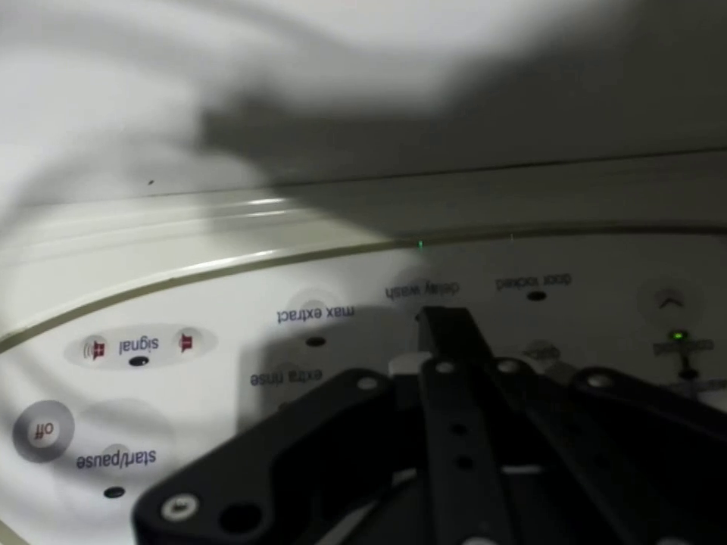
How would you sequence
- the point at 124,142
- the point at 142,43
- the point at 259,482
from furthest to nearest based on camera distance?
the point at 124,142, the point at 142,43, the point at 259,482

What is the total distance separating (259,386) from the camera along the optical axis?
0.172 meters

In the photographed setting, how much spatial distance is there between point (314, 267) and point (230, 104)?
5.9cm

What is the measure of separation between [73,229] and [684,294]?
0.680 ft

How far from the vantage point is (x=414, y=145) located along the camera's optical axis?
0.191 meters

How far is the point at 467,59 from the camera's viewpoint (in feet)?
0.562

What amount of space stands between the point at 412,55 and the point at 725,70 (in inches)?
4.01

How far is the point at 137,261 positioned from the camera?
0.615 feet

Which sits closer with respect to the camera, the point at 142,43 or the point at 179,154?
the point at 142,43

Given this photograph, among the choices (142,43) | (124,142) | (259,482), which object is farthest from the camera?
(124,142)

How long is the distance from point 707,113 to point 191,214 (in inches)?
7.10

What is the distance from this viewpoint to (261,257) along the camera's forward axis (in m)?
0.188

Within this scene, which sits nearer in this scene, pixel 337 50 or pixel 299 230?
pixel 337 50

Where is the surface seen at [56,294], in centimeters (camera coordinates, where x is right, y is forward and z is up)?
(-10.3, 18.3, -0.7)

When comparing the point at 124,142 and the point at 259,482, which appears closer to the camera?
the point at 259,482

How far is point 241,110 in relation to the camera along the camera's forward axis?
177 millimetres

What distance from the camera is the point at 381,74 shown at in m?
0.172

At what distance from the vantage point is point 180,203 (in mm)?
196

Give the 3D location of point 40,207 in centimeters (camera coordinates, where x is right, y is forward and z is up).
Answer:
(-11.5, 19.5, 2.3)

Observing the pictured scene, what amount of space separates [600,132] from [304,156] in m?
0.103

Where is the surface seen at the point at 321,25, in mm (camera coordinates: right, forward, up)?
(-12, 160, 71)

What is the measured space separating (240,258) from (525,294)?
0.096 m

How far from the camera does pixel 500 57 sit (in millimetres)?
172
